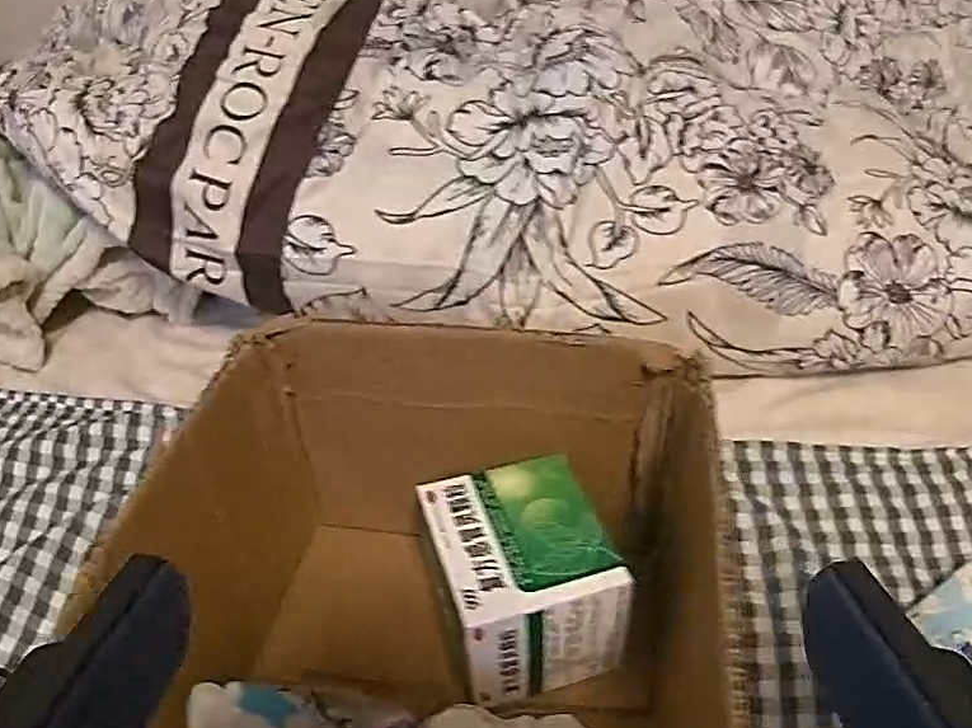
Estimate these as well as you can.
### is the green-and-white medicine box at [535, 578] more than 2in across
Yes.

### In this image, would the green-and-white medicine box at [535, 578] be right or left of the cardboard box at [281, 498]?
Right.

